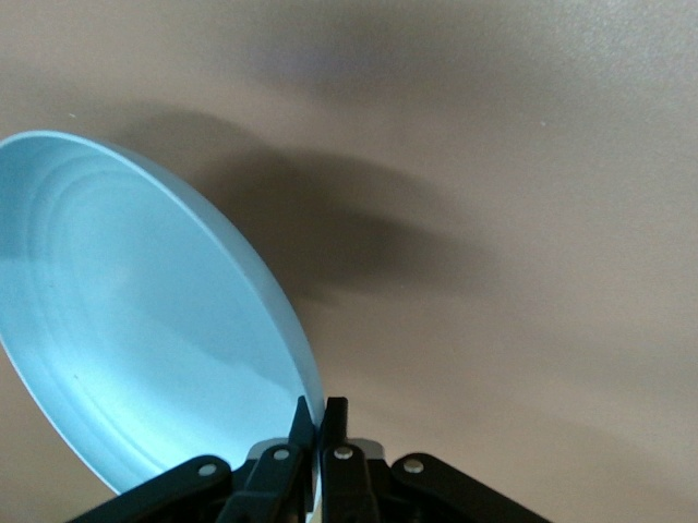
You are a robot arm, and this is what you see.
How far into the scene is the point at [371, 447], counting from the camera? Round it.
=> 0.13 m
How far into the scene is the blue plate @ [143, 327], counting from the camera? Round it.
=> 0.20 m
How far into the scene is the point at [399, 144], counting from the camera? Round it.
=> 0.19 m
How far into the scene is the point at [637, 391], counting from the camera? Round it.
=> 0.22 m
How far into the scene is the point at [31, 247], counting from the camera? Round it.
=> 0.19 m
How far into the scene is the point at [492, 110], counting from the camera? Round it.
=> 0.17 m
